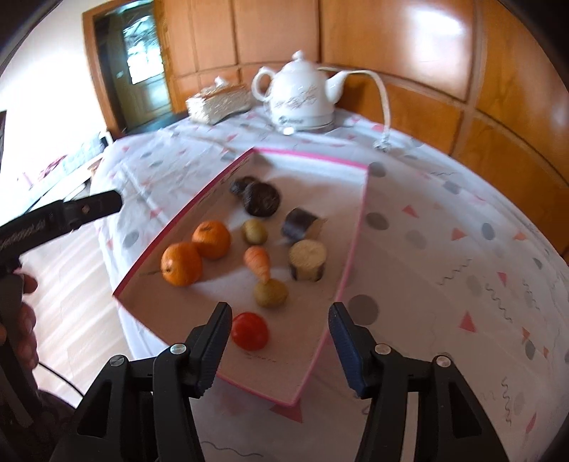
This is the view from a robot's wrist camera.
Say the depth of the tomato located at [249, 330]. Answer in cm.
14.9 cm
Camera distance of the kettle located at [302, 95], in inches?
14.4 in
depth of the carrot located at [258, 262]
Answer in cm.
18.4 cm
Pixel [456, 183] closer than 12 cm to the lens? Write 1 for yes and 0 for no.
0
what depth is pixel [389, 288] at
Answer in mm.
192 mm
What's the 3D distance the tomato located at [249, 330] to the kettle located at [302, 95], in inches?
17.1 in
